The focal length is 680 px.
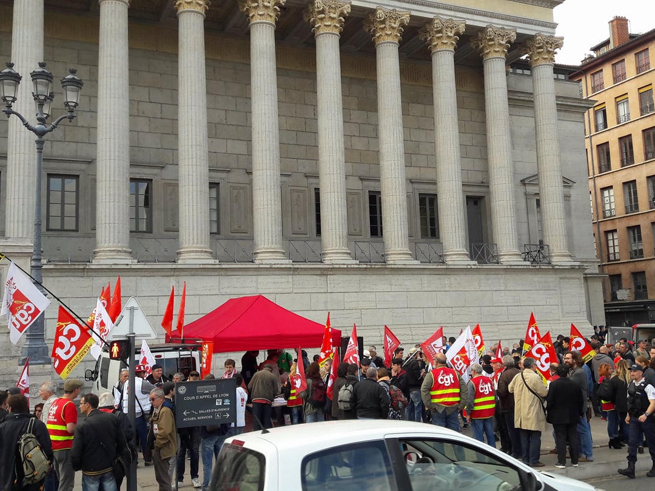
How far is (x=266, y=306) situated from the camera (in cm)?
1653

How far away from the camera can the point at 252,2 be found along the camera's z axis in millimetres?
26141

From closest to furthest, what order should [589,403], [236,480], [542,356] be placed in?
[236,480] < [542,356] < [589,403]

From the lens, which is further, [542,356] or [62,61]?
[62,61]

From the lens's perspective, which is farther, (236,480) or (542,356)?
(542,356)

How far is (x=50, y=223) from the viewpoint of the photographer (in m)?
26.4

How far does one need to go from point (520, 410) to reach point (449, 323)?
1513 cm

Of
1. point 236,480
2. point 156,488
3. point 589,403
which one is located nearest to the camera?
point 236,480

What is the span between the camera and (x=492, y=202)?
98.3 feet

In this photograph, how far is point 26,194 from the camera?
21.9 meters

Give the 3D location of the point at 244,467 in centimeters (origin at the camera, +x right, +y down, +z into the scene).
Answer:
(-69, 184, 567)

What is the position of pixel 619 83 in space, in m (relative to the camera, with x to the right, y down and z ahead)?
(22.75, -12.59, 51.91)

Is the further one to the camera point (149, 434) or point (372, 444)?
point (149, 434)

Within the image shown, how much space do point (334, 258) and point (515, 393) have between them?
46.1 ft

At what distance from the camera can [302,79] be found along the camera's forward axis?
31.6 m

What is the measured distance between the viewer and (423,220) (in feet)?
108

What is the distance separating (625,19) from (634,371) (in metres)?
50.3

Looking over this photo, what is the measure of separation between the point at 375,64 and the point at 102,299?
2120 cm

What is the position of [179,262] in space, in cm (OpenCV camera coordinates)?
(-512, 58, 2378)

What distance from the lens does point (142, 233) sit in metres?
27.6

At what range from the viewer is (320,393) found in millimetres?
14206

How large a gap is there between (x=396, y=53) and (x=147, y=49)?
1044cm

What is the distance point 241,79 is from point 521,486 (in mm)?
26749
